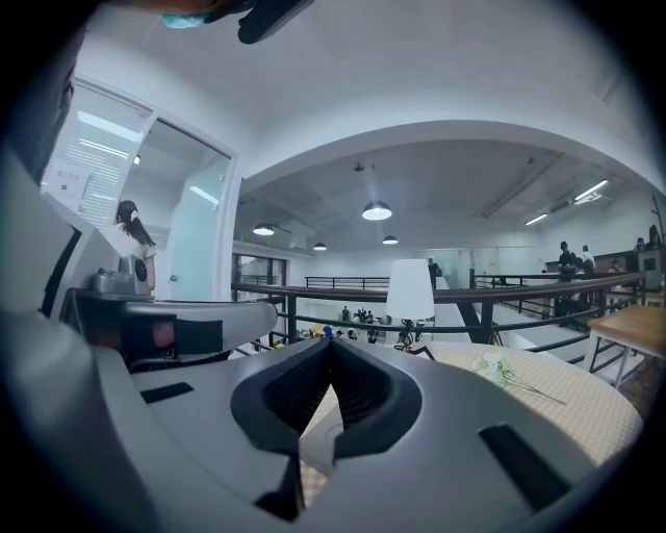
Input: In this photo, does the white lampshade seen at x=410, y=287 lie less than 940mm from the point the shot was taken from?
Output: yes
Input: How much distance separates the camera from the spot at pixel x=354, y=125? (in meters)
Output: 0.992m
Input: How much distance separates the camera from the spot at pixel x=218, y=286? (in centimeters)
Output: 121.4cm
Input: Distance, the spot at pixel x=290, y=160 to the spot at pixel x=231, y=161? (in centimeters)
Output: 68.7cm
